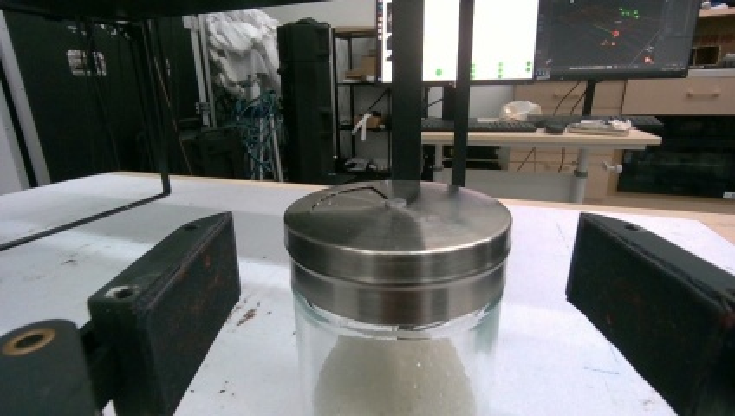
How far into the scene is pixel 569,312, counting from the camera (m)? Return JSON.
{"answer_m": 0.215}
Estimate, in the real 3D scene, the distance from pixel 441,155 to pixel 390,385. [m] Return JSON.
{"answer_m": 1.592}
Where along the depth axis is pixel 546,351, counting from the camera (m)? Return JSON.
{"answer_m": 0.186}
